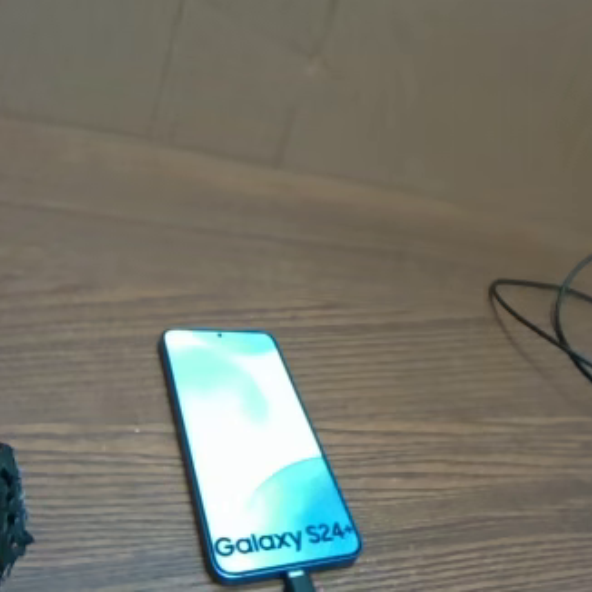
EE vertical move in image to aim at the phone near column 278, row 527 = Down
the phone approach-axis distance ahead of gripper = 121 mm
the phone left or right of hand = Left
